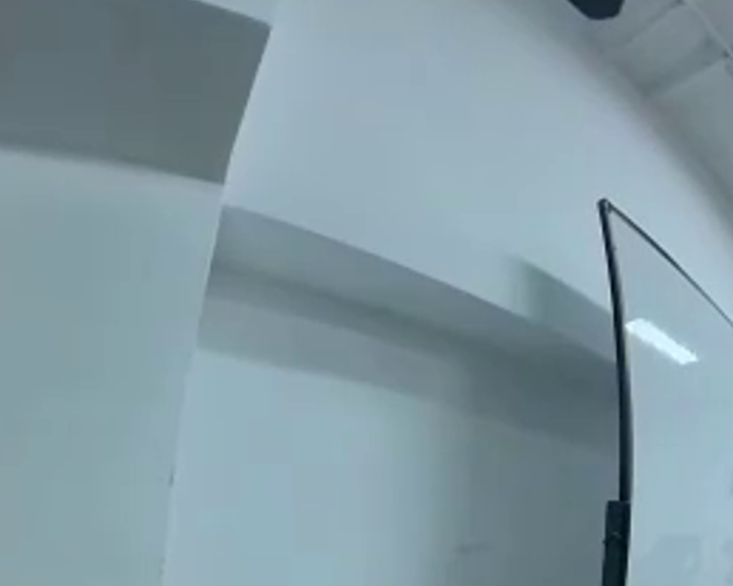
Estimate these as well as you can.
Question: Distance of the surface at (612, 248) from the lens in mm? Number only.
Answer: 789

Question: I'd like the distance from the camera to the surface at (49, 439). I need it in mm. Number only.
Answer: 340

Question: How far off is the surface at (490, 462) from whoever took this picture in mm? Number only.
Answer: 816

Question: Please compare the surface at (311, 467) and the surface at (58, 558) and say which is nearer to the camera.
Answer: surface at (58, 558)

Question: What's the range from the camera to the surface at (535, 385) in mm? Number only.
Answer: 964

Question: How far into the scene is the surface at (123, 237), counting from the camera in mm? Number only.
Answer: 465

